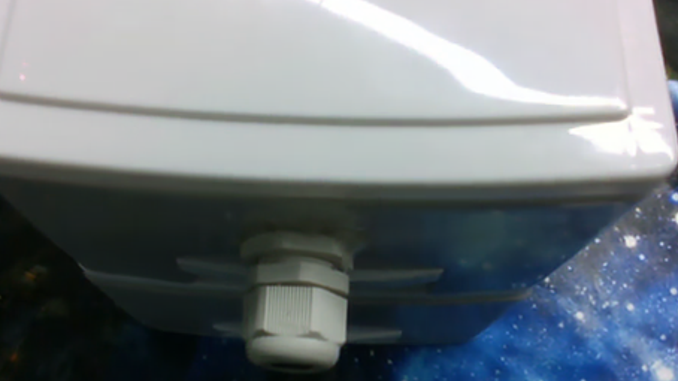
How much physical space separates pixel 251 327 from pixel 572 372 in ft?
0.70

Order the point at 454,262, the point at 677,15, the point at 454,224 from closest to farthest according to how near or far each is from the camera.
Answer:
the point at 454,224 → the point at 454,262 → the point at 677,15

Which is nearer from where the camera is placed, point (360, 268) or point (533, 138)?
point (533, 138)

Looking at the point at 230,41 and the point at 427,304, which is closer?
the point at 230,41

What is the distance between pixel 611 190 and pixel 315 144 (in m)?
0.07

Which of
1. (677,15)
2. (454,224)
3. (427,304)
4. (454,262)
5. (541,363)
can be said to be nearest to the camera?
(454,224)

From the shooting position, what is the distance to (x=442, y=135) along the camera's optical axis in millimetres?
159

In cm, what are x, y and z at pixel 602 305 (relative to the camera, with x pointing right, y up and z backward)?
(13.2, -5.8, -34.3)

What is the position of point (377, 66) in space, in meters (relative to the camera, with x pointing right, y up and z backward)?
(0.009, 0.030, -0.164)

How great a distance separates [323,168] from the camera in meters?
0.16

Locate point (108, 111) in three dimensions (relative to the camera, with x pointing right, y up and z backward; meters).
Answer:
(-0.056, 0.019, -0.161)

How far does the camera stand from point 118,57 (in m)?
0.17

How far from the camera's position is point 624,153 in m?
0.16

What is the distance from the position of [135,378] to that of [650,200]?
0.28m

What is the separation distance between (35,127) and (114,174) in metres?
0.02

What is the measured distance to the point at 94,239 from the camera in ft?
0.67

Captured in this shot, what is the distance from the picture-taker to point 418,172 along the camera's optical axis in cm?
15.6

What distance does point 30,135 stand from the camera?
6.24 inches

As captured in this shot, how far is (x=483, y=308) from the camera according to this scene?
26.6 cm

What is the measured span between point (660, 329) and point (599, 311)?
1.17 inches

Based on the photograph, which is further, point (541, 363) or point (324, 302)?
point (541, 363)

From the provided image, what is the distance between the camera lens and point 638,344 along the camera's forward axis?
0.34 metres

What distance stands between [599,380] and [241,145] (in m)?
0.25
